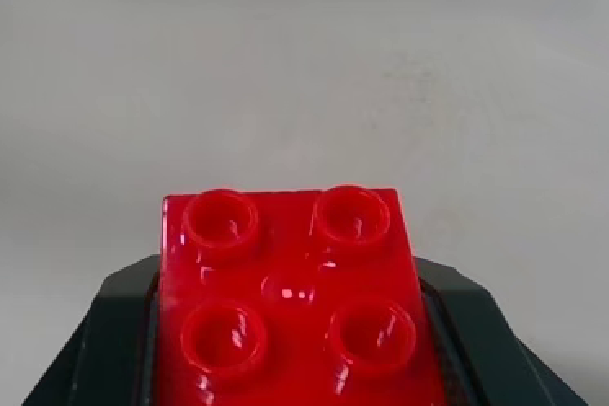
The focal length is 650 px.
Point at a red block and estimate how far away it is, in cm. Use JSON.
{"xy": [299, 390], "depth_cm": 6.8}
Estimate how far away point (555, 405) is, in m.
0.062
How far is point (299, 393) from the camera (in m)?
0.067
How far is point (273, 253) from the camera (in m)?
0.078
